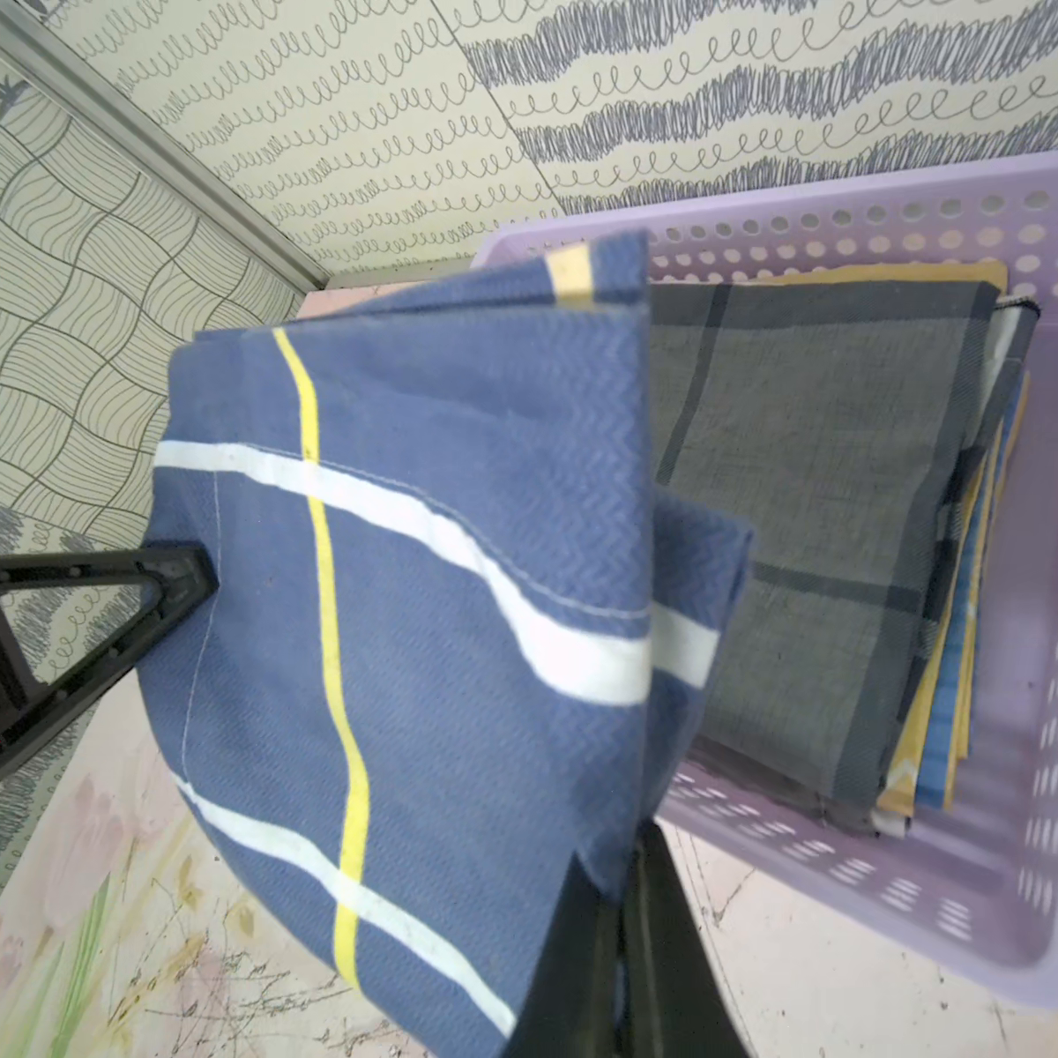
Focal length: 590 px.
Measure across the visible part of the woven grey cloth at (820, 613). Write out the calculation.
True size ≈ 19.8 cm
Endpoints: (818, 796), (824, 285)
Apparent size = √((824 - 818)² + (796 - 285)²) = 511 px
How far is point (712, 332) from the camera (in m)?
0.292
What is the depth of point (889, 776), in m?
0.201
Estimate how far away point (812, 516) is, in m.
0.240
